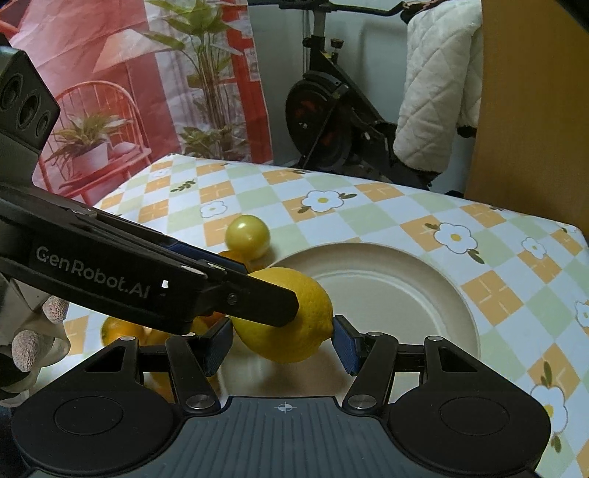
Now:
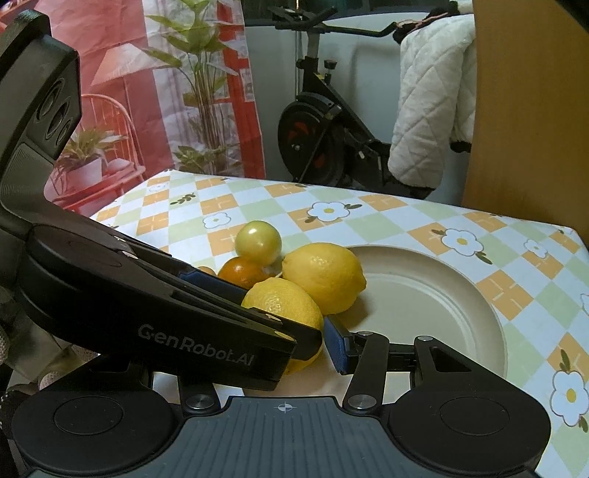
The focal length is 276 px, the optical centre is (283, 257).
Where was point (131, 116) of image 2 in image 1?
[135, 100]
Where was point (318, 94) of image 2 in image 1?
[325, 73]
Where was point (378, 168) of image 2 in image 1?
[385, 149]
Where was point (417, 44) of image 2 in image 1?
[424, 26]
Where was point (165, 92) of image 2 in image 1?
[168, 75]
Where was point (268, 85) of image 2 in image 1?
[275, 63]
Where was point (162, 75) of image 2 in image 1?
[165, 58]
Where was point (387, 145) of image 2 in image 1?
[394, 127]
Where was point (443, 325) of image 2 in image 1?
[421, 328]
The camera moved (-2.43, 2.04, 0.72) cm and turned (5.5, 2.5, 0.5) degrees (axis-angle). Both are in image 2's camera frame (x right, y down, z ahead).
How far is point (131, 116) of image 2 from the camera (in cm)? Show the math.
In image 1: (135, 100)
Lens distortion: too large to triangulate
Depth ≈ 74.1 cm
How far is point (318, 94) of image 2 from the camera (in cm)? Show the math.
In image 1: (325, 73)
Lens distortion: too large to triangulate
Depth ≈ 102.3 cm
